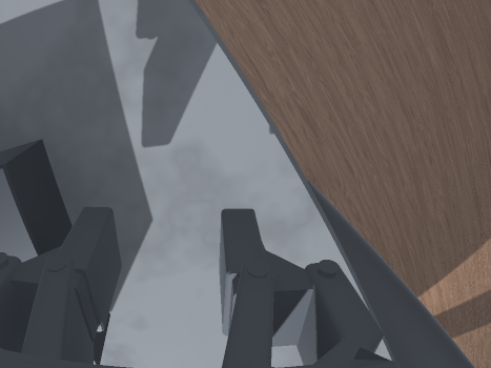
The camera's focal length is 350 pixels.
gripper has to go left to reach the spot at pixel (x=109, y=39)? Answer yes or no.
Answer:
yes
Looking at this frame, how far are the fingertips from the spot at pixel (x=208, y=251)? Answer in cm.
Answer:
3.3
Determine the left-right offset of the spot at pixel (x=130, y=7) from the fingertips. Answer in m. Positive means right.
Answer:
-0.012
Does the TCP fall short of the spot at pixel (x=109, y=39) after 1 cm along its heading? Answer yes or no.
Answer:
yes
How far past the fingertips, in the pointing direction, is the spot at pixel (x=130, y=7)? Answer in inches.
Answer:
1.2
